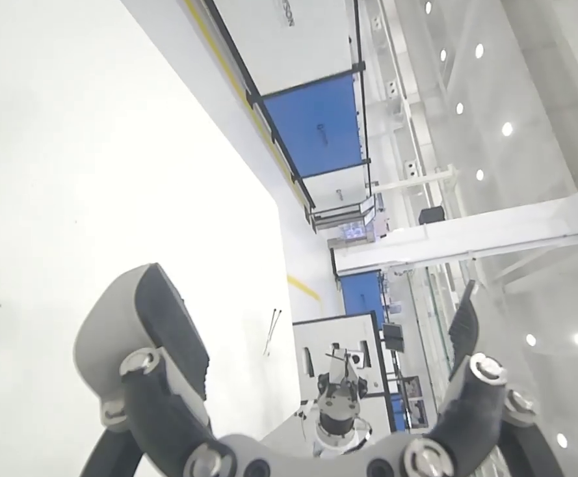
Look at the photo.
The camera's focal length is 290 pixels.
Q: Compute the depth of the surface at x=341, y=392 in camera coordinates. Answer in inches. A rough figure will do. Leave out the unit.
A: 18
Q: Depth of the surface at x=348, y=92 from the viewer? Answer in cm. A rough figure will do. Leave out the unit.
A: 206
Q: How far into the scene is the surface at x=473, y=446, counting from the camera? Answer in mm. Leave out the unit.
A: 58
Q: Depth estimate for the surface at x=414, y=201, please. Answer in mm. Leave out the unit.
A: 4437
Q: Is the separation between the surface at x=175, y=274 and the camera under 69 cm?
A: Yes
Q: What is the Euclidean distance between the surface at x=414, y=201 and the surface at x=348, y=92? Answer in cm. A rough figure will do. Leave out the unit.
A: 289
